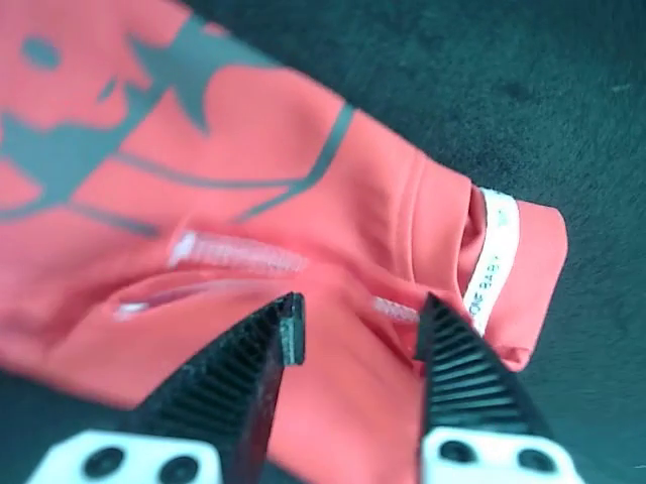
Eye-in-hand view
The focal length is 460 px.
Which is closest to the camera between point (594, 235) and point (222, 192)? The closer one is point (222, 192).
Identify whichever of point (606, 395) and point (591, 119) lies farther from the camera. Point (606, 395) is further away.
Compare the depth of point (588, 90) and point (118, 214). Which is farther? Point (588, 90) is deeper.
